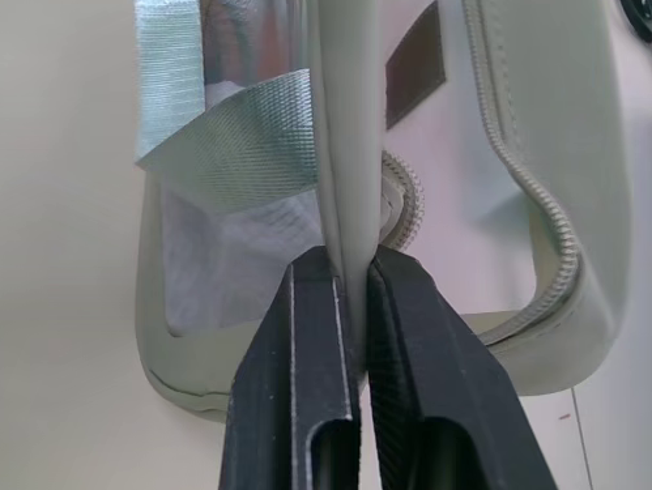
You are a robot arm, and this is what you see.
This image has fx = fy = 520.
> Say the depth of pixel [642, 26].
Around 17.7 in
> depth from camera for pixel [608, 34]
Around 4.2 in
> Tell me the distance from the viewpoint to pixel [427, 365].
Around 2.5 in
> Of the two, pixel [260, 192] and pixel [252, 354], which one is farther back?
Pixel [260, 192]
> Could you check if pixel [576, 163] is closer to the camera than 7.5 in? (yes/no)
Yes
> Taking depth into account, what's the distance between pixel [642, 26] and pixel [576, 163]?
Around 17.5 in
